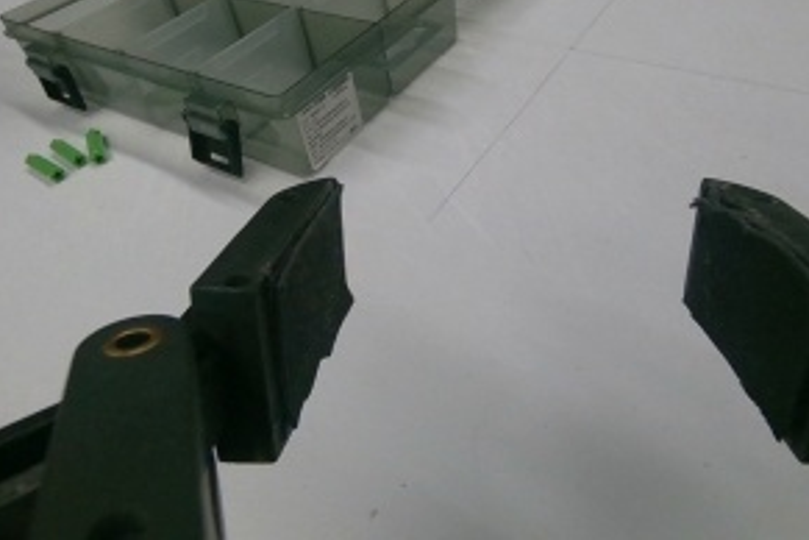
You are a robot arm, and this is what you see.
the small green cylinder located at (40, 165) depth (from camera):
10.6 inches
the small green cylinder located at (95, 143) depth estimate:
10.9 inches
